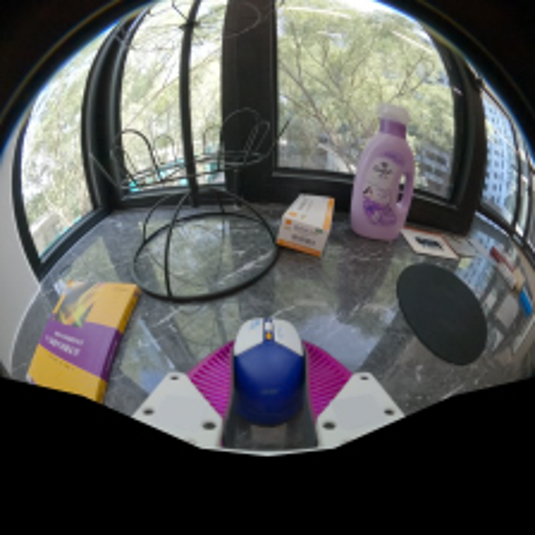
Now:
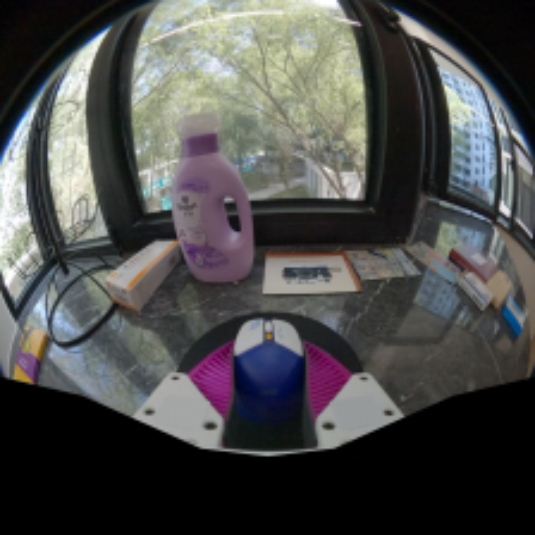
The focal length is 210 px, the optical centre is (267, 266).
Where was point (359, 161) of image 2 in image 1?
[448, 171]
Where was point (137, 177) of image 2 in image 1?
[278, 130]
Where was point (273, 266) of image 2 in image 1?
[408, 234]
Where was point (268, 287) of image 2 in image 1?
[415, 248]
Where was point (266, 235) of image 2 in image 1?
hidden
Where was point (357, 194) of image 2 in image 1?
[444, 194]
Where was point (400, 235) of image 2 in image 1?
[465, 230]
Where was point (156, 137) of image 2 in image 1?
[308, 100]
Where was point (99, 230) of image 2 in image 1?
[201, 176]
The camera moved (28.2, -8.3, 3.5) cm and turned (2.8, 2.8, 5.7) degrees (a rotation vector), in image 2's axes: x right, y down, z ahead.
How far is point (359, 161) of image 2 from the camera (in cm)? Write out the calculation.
Same point in image 1: (448, 171)
Lens distortion: too large to triangulate
Depth ≈ 37.7 cm
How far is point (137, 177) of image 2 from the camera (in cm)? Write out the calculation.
Same point in image 1: (278, 130)
Lens distortion: too large to triangulate
Depth ≈ 38.8 cm
